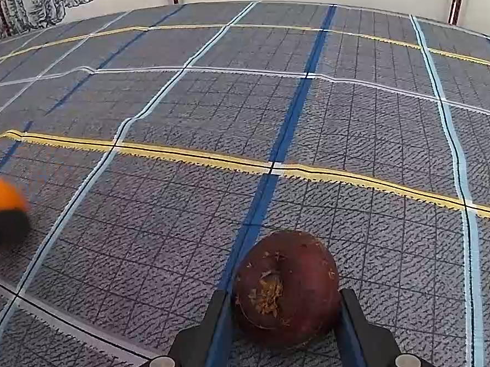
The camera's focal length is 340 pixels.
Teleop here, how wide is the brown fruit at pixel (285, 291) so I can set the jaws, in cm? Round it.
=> 4cm, roughly.
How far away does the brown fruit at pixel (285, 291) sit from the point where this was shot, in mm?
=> Approximately 105mm.
